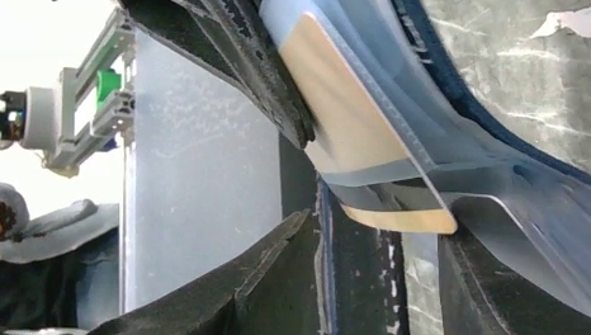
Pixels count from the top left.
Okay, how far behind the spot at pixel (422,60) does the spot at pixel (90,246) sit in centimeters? Approximately 102.7 cm
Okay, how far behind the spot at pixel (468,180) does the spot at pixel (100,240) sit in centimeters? Approximately 99.3 cm
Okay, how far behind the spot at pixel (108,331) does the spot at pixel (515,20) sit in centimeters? Approximately 16.6 cm
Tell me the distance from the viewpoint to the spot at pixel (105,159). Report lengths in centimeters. Approximately 111.1 cm
